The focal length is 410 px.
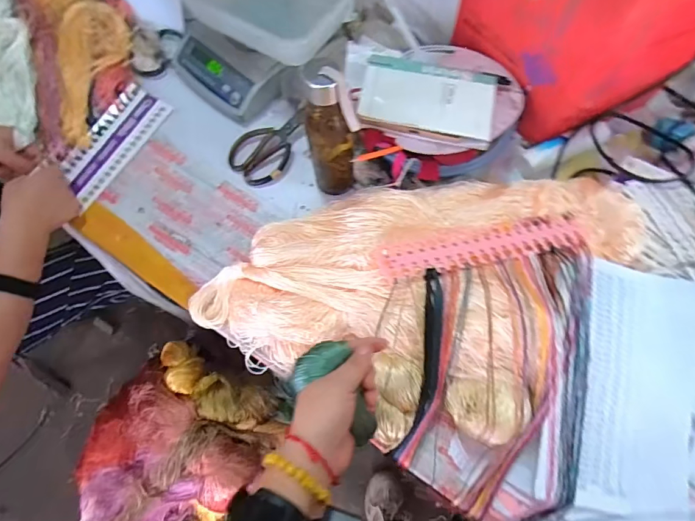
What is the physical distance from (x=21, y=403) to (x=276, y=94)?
1.07m

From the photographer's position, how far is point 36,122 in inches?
27.57

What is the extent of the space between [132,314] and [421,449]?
1.05 m

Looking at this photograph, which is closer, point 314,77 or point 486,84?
point 314,77

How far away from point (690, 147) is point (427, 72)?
43.4 centimetres

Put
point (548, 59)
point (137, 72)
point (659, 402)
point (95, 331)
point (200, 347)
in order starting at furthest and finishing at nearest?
point (95, 331)
point (200, 347)
point (137, 72)
point (548, 59)
point (659, 402)

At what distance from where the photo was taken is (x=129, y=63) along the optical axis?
2.545 feet

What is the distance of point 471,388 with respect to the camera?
49.8cm

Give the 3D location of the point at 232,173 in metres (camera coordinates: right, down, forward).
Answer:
(-0.188, -0.143, 0.688)

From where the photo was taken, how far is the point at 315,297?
54.9cm

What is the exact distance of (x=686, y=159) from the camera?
617mm

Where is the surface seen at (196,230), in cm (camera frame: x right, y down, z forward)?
(-23.5, -4.7, 65.6)

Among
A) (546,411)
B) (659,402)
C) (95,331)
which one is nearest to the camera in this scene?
(546,411)

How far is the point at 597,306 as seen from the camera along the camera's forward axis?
511 millimetres

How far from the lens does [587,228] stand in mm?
567

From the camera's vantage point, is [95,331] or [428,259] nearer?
[428,259]

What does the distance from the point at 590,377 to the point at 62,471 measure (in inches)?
50.80

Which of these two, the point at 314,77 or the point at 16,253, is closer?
the point at 314,77

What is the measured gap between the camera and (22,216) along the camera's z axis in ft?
1.90

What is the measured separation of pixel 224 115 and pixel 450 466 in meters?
0.65

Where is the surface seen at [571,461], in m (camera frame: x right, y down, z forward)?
(0.262, 0.235, 0.469)

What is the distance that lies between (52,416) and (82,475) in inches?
9.38

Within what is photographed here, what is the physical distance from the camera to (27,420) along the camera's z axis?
3.730 ft
